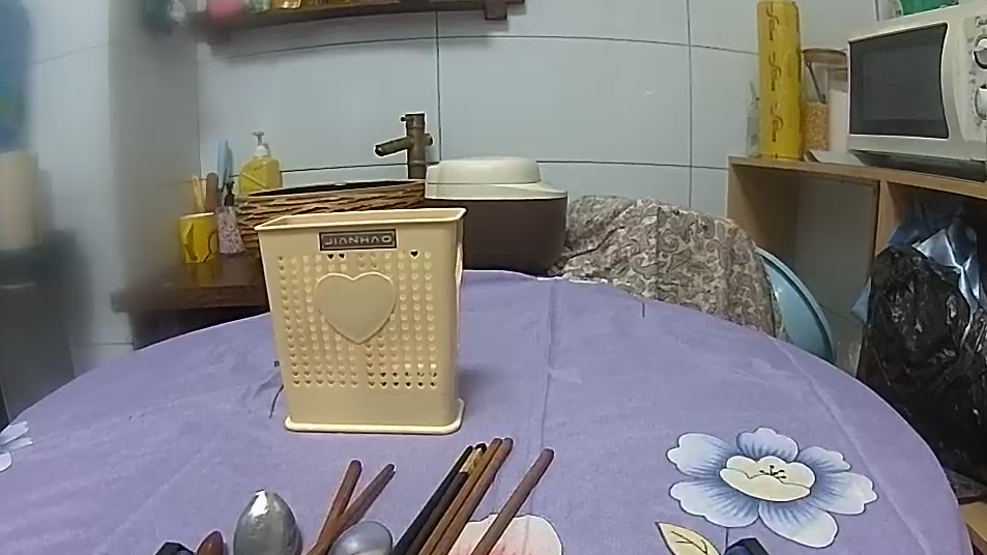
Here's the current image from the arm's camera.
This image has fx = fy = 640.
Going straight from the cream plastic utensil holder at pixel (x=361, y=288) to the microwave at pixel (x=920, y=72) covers 0.940 meters.
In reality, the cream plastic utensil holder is 0.131 meters wide.
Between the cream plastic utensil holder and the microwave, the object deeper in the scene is the microwave.
